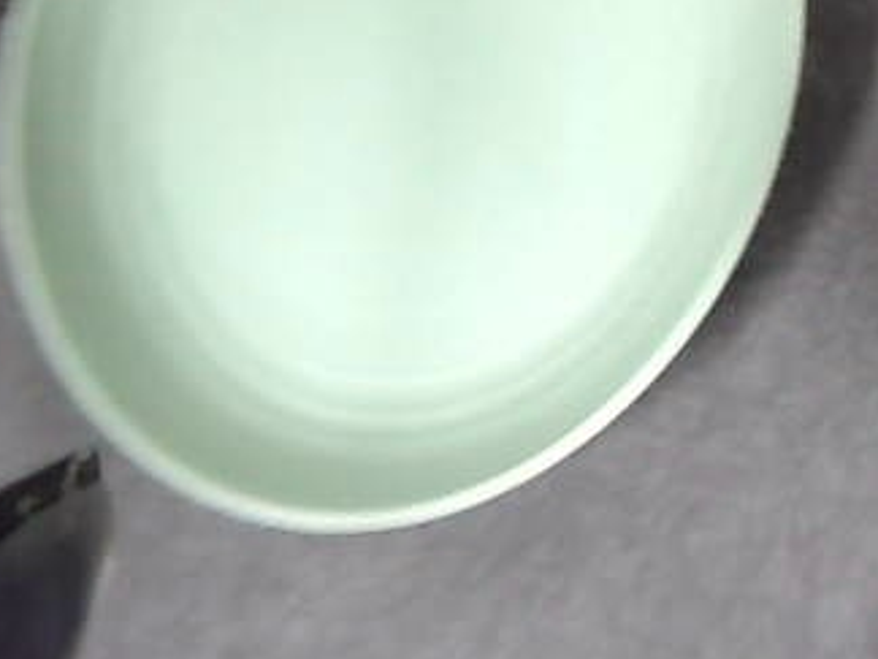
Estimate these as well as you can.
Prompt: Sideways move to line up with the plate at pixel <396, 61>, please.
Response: left: 32 millimeters

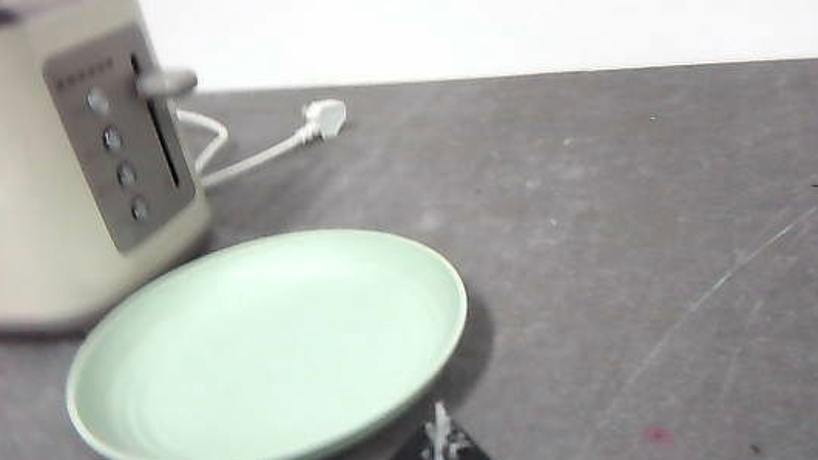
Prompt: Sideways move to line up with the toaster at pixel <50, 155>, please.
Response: left: 198 millimeters

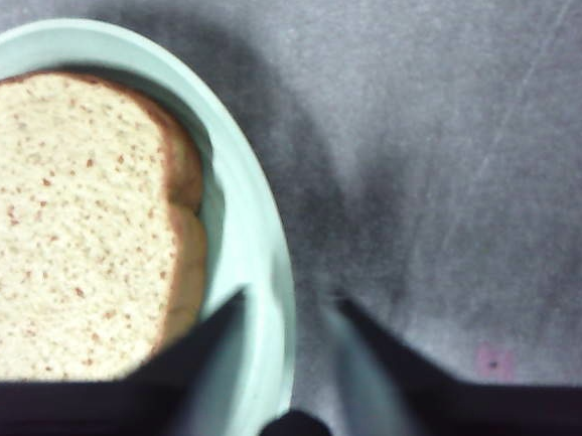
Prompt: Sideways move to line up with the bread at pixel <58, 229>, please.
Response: left: 81 millimeters

